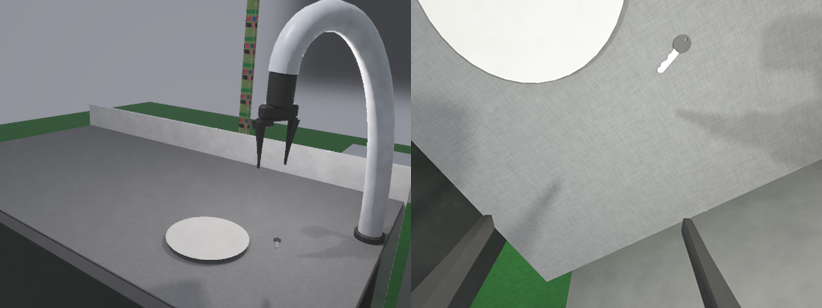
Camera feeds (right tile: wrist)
Query: Can you tell how far the key at (677, 49) is from the camera?
Result: 0.321 m or so.
Query: The spot at (652, 181) and the key at (677, 49): distance?
Result: About 0.201 m, straight-line.
Query: How far does the camera sit from the spot at (652, 181)?
Result: Roughly 0.402 m.
Query: Estimate the camera's range to the spot at (532, 80).
Result: 0.322 m or so.
Query: How far does the spot at (477, 54) lie from the point of view of this shot?
Result: It's about 0.310 m away.
Query: From this vantage point, how far off is the spot at (635, 184)?
Result: That's 0.403 m.
Query: Distance from the spot at (532, 80) to the spot at (799, 19)?
Result: I'd say 0.352 m.
Query: the spot at (425, 40) further than 0.13 m from cam
(yes/no)
Result: Yes.
